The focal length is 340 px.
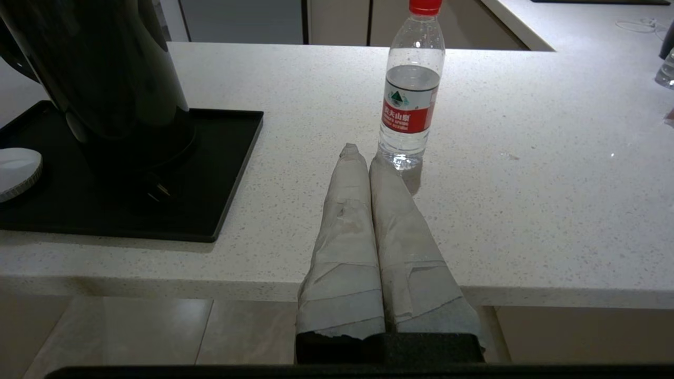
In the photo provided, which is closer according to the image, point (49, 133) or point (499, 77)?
point (49, 133)

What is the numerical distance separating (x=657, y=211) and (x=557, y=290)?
198 millimetres

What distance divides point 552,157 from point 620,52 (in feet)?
1.62

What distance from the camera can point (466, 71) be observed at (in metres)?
0.66

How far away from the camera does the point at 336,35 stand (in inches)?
69.73

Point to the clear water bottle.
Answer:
[412, 89]

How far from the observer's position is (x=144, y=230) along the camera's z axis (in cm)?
36.7

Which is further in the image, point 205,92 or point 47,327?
point 47,327

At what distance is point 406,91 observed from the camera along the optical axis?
37.6 cm

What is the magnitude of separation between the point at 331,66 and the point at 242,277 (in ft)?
1.56

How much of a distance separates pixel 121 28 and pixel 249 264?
26.6cm

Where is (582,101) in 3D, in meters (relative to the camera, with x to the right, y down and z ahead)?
(0.429, -0.159, 0.591)

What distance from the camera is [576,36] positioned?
813mm

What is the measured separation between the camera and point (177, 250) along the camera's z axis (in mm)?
358

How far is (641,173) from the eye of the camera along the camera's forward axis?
45.7 cm

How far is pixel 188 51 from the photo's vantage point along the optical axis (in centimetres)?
69.8

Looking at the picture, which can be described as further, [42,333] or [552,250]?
[42,333]

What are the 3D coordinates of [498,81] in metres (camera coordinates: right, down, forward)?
(0.301, -0.208, 0.636)

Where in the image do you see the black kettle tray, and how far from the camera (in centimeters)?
(221, 173), 43.3 centimeters
